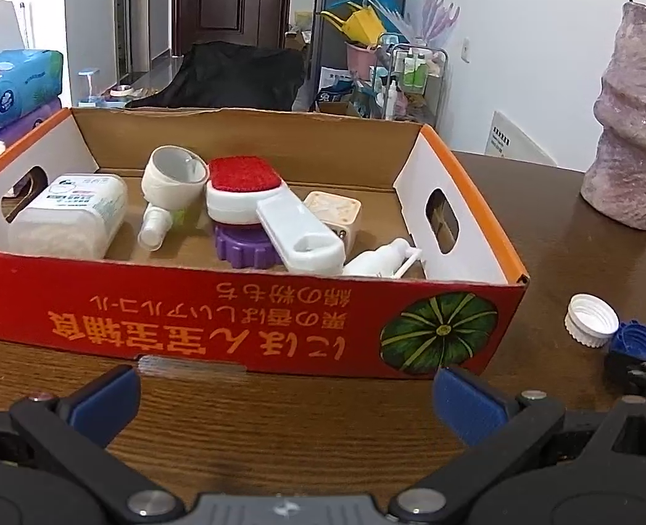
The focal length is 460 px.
The distance from the camera to the red cardboard box at (223,319) is 208 mm.
Comparing the surface at (132,48) with the surface at (232,338), the object at greater depth is the surface at (132,48).
Measured from the camera, the closer of the surface at (553,371) and the surface at (501,190) is the surface at (553,371).
The distance of the surface at (530,42) from the red cardboard box at (223,319) is about 1304 mm.
Comparing the surface at (530,42) and the surface at (437,21), the more distant object is the surface at (437,21).
The vector from the surface at (7,354) to the surface at (501,190) has a length of 465 mm.
The actual distance between the surface at (232,338) and the surface at (553,371) is close to 194 mm.
